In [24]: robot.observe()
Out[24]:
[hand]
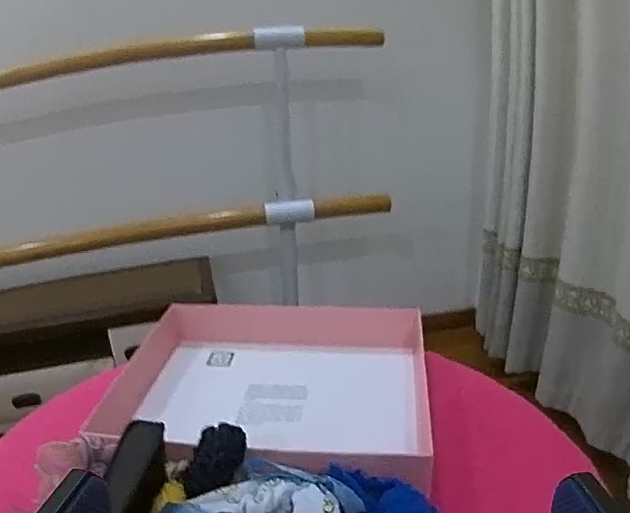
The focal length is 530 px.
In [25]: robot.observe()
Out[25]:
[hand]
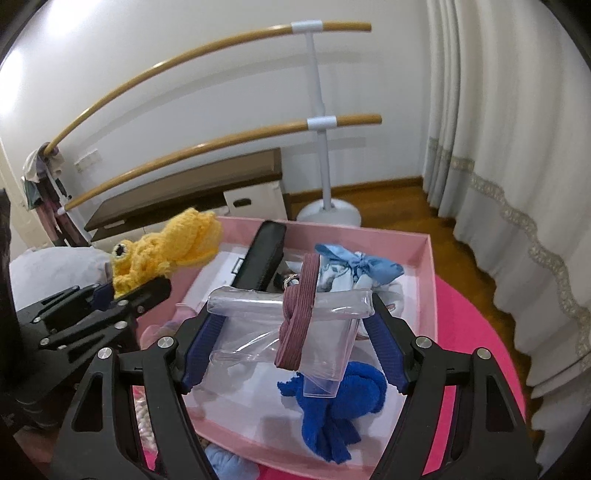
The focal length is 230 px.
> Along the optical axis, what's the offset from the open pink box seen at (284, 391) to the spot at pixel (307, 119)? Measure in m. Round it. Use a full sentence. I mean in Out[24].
The front-to-back separation from the open pink box seen at (284, 391) back to the spot at pixel (307, 119) is 1.1m.
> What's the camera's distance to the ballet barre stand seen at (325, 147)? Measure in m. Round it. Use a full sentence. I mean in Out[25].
In camera coordinates, the ballet barre stand seen at (325, 147) has a depth of 1.0m.
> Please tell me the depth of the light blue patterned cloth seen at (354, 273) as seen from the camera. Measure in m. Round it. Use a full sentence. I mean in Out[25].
As far as I can tell, the light blue patterned cloth seen at (354, 273) is 0.2m from the camera.
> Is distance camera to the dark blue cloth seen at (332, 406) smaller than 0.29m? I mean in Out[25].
Yes.
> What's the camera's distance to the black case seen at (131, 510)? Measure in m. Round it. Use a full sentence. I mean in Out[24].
From where the picture was taken, the black case seen at (131, 510) is about 0.3m away.
